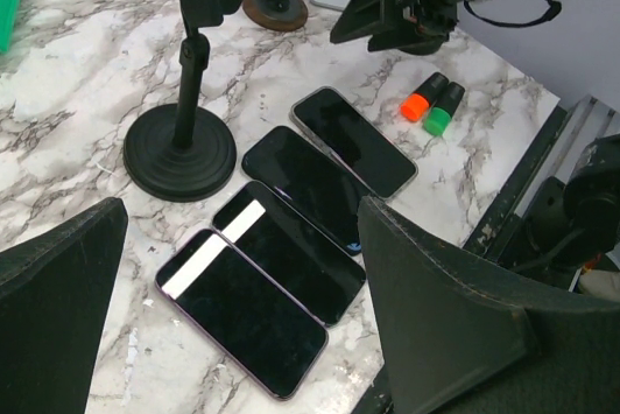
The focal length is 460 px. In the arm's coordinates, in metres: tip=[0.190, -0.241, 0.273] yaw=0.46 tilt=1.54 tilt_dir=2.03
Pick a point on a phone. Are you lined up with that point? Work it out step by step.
Phone: pixel (260, 325)
Spot straight below the gripper: (179, 379)
Offset right in the image ≈ 0.061 m
Offset up in the image ≈ 0.041 m
Image right, in the arm's axes = (cos(yaw), sin(yaw)) = (cos(0.46), sin(0.46)) = (0.896, 0.444)
Image up, in the arm's axes = (-sin(yaw), cos(yaw)) = (-0.444, 0.896)
Move = offset right · image right + offset up · image up = 0.061 · (0.896, 0.444) + 0.041 · (-0.444, 0.896) = (0.036, 0.064) m
Target = tip + move = (0.190, -0.241) + (0.036, 0.064) = (0.226, -0.177) m
Length of the move = √(0.036² + 0.064²) = 0.073 m
Lined up (within 0.02 m)? 0.073 ≥ 0.02, so no
